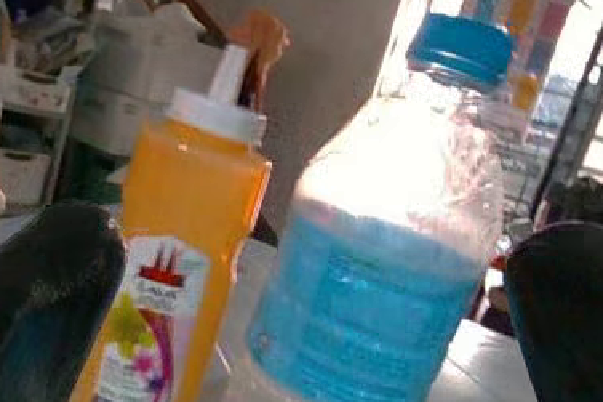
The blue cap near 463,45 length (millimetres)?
about 27 millimetres
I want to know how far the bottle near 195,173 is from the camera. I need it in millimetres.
about 225 millimetres
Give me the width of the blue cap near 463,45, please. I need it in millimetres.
about 15 millimetres
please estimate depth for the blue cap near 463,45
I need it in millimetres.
about 179 millimetres
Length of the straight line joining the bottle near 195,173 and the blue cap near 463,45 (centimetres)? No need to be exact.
about 10 centimetres
